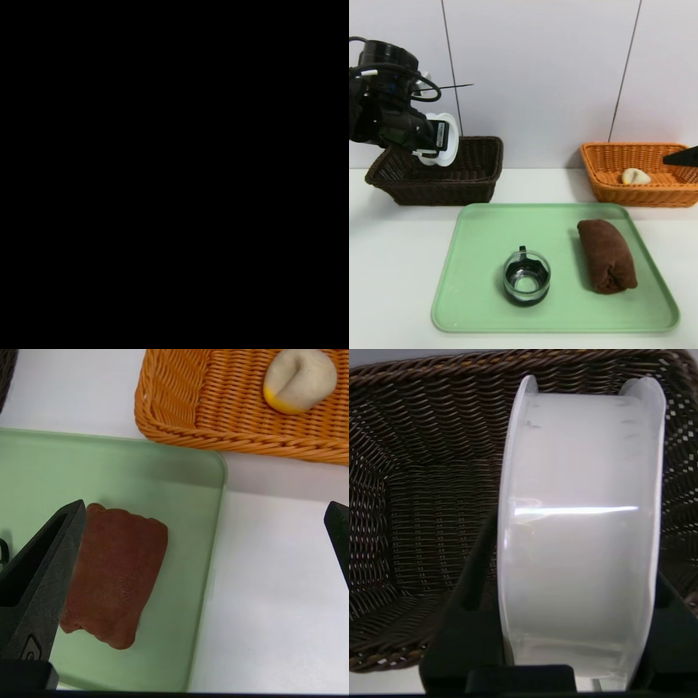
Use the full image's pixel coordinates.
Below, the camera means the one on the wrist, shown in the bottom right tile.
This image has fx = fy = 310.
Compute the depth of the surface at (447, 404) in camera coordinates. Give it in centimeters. around 24.7 cm
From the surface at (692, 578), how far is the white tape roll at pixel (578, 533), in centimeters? around 16.7 cm
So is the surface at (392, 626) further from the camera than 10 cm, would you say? yes
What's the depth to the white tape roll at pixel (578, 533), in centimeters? around 7.1 cm
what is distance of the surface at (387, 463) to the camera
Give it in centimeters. around 29.6 cm
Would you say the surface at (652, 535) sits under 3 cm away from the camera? no
